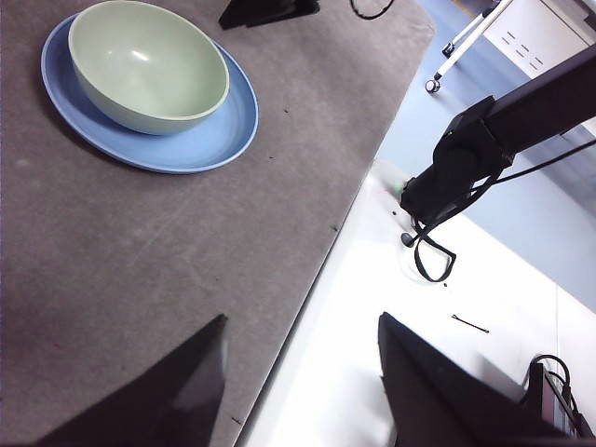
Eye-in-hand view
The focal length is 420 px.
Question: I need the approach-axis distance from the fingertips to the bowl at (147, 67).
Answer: Roughly 14.5 in.

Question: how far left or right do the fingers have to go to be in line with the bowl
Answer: 6.5 in to the left.

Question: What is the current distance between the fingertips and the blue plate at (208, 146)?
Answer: approx 13.7 in

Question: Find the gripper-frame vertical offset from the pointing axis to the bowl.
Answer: 2.7 in up.

